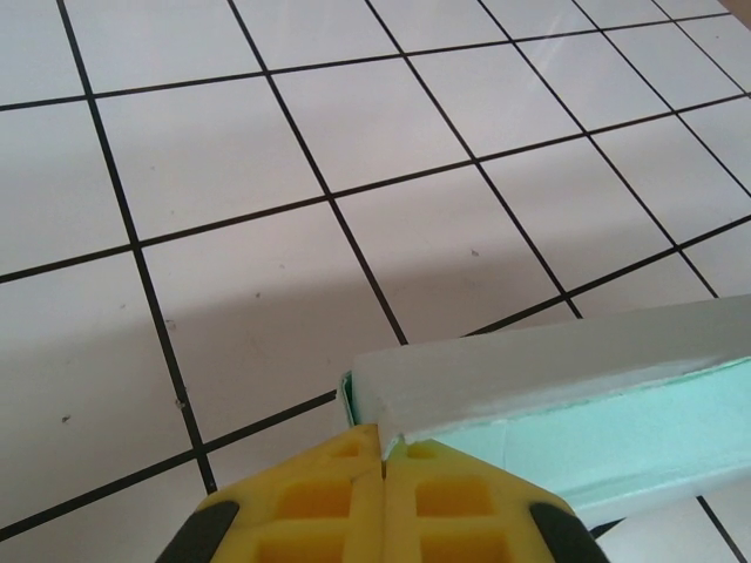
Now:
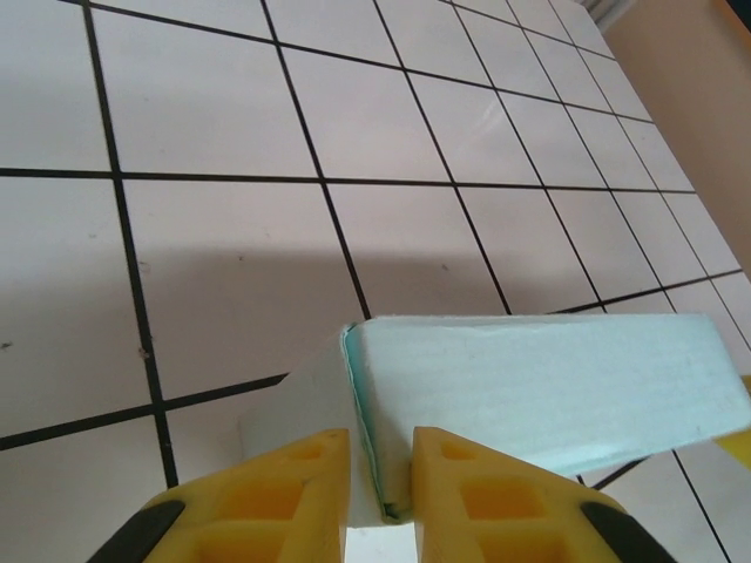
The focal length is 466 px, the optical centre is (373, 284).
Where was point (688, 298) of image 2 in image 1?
out of view
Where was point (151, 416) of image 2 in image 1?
[194, 461]
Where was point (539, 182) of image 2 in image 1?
[579, 129]
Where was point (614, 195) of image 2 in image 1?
[682, 116]
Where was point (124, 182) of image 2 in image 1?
[143, 250]
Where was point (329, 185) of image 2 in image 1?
[337, 200]
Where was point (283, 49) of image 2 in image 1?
[274, 77]
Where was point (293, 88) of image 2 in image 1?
[289, 112]
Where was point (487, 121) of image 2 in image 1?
[507, 80]
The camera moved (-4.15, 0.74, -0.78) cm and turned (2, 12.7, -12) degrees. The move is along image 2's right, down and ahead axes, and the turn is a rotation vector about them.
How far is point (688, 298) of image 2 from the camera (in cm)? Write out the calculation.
In image 1: out of view, so can't triangulate
Estimated depth ≈ 41.1 cm
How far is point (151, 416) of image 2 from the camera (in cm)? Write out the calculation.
In image 1: (194, 461)
Lens distortion: small
Without the rotation = (194, 461) rotated by (-2, -12.7, 12) degrees = (17, 446)
Disparity in x = 17 - 151 = -134 px
Pixels from centre = 17 - 373 = -356 px
Depth = (focal length · move right - pixels from centre · move ahead) / disparity = (466 · (-4.15) - (-356) · (-0.78)) / (-134) = (-1933.9 - 277.68) / (-134) = -2211.58 / (-134) = 16.5 cm
